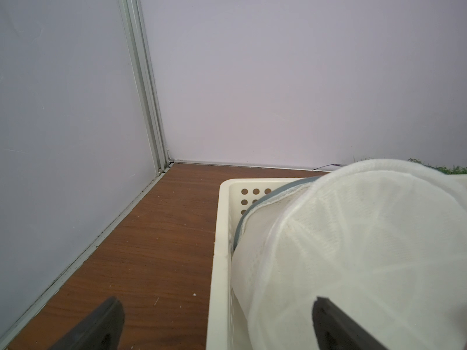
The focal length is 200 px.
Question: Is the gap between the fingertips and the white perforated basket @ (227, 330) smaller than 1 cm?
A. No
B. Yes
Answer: A. No

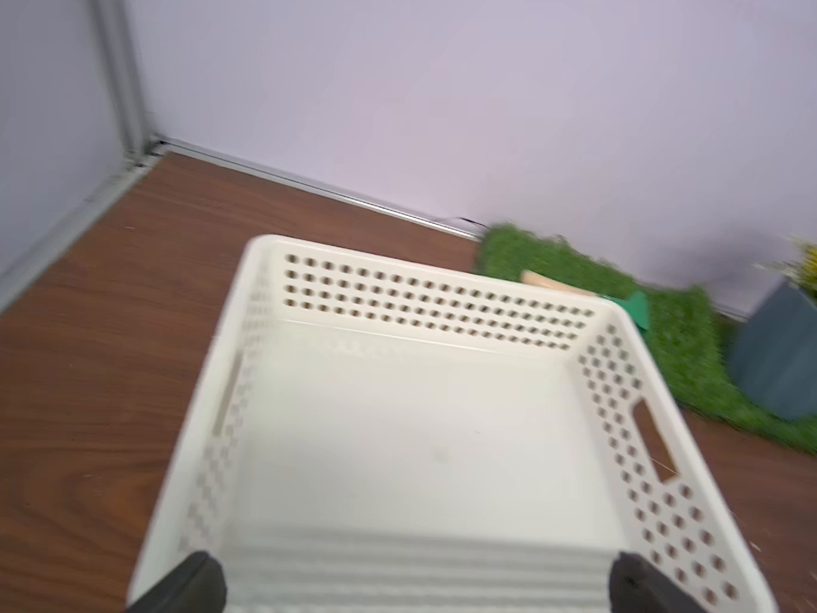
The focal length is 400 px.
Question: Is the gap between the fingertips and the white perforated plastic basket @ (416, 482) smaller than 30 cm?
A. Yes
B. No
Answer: A. Yes

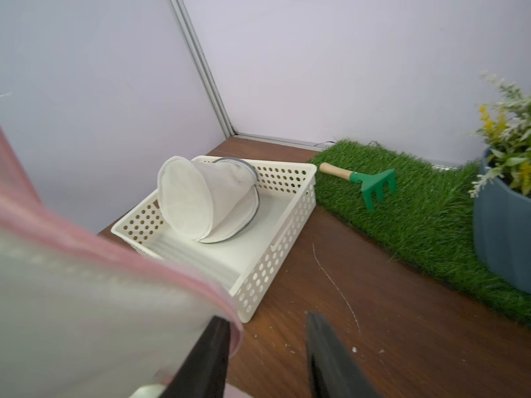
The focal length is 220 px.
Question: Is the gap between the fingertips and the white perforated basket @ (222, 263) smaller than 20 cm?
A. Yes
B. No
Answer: B. No

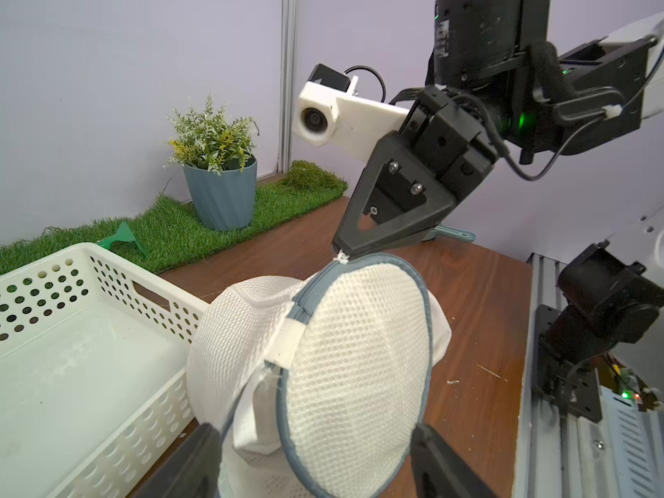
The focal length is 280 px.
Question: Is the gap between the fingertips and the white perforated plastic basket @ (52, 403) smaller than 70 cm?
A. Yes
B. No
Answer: A. Yes

